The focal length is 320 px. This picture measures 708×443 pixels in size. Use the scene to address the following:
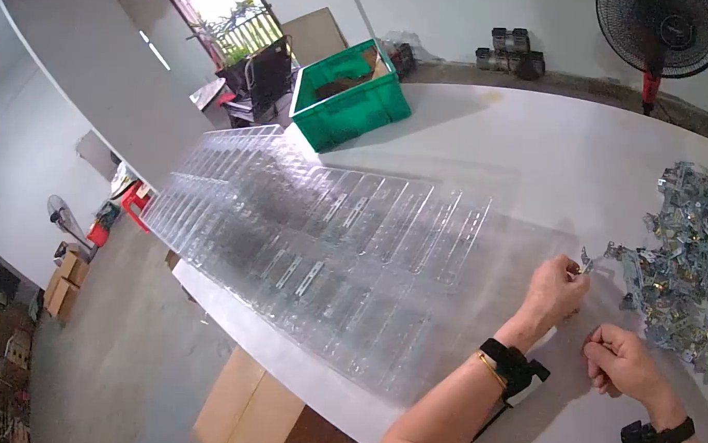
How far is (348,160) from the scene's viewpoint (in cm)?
81.2

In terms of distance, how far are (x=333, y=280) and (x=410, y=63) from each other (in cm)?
268.3

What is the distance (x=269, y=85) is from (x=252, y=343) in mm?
2433

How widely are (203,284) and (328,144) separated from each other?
1.774 ft

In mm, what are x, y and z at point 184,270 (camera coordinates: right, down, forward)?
(-548, 143, 916)

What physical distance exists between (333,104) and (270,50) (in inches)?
70.43

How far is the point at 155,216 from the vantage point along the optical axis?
0.74m

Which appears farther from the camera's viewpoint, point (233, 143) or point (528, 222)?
point (233, 143)

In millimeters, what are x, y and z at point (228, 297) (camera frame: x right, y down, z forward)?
(-320, 184, 748)

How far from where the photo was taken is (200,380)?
1270mm

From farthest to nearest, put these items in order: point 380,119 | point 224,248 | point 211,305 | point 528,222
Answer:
1. point 380,119
2. point 211,305
3. point 224,248
4. point 528,222

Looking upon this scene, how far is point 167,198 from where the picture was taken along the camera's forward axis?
2.583 feet

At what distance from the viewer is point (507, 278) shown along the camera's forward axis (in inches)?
18.22

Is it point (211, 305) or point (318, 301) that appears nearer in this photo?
point (318, 301)

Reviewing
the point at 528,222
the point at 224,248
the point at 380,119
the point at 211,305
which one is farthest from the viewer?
the point at 380,119

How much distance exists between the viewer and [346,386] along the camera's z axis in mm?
484

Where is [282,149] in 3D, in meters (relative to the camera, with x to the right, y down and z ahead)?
(-0.165, -0.169, 0.715)

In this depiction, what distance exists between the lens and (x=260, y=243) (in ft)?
2.16

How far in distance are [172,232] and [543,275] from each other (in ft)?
2.38

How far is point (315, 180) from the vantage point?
718 mm

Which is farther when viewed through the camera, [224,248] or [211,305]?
[211,305]

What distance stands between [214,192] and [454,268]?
1.713ft

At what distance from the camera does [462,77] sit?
2.45 m
